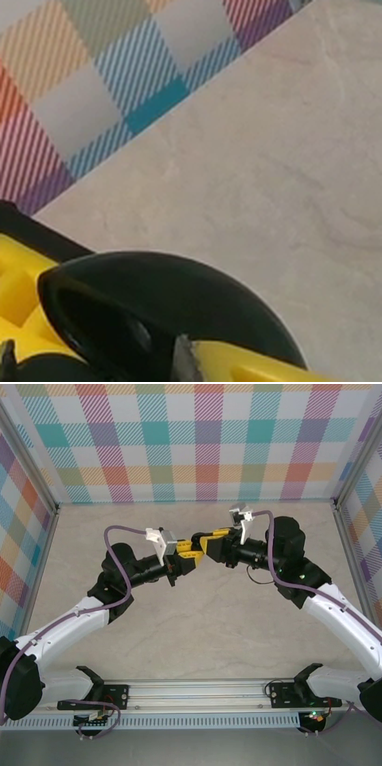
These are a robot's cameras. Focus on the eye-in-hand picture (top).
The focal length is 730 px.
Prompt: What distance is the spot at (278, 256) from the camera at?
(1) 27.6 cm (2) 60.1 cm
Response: 2

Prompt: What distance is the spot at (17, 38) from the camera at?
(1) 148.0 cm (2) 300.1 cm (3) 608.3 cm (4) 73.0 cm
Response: 4

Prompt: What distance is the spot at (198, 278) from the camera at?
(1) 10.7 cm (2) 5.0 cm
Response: 1

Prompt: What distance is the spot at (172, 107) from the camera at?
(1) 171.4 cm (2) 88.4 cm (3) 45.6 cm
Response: 2

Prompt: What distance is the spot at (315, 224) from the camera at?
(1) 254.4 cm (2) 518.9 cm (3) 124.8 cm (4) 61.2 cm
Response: 4

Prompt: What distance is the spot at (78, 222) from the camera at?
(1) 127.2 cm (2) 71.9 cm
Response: 2

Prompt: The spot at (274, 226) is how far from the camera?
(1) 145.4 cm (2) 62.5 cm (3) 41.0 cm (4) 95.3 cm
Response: 2

